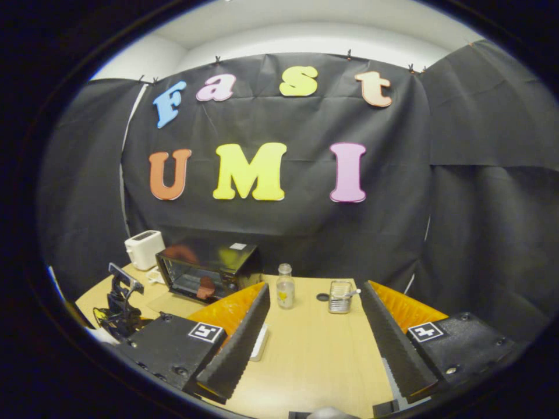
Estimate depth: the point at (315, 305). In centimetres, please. 55.8 cm
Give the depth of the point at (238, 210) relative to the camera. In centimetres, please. 87.5 cm
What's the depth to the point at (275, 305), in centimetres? 57.3 cm
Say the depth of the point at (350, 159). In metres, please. 0.746 m
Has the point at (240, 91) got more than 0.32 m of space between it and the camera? yes
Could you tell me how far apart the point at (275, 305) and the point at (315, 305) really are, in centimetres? 14.1 cm
